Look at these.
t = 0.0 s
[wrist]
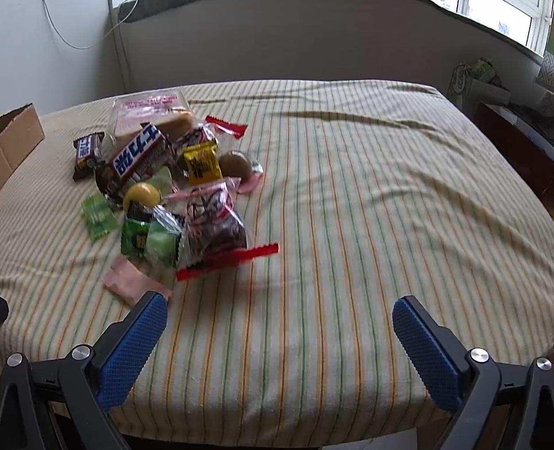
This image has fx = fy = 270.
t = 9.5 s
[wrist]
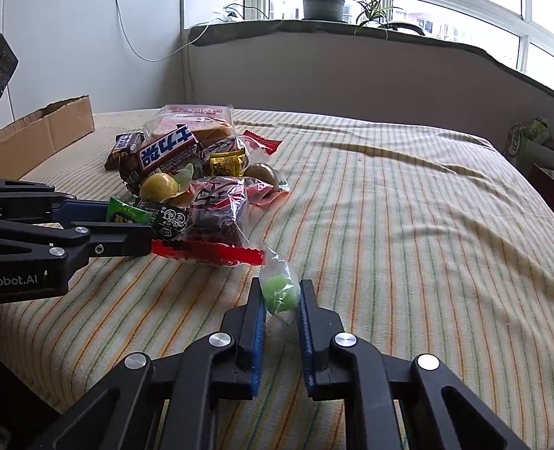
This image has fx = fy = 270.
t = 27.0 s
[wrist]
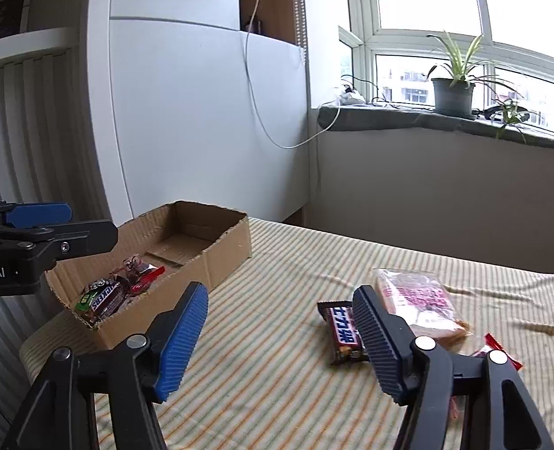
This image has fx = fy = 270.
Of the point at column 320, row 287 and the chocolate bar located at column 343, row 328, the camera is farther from the point at column 320, row 287.
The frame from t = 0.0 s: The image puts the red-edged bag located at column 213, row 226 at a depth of 13.7 centimeters.
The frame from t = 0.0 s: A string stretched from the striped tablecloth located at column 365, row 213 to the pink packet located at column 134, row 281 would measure 15.6 centimeters.
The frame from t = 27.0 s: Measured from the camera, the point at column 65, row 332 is 23.8 centimeters away.
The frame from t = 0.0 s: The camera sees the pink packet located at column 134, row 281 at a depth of 14.2 centimeters.
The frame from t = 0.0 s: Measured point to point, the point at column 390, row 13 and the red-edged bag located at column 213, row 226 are 80.2 centimeters apart.
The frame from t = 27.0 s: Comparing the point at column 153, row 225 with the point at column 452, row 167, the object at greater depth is the point at column 452, row 167.
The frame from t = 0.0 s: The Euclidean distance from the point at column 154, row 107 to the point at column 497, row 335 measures 33.6 centimeters.
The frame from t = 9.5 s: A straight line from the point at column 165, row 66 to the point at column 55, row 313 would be 83.2 centimeters long.
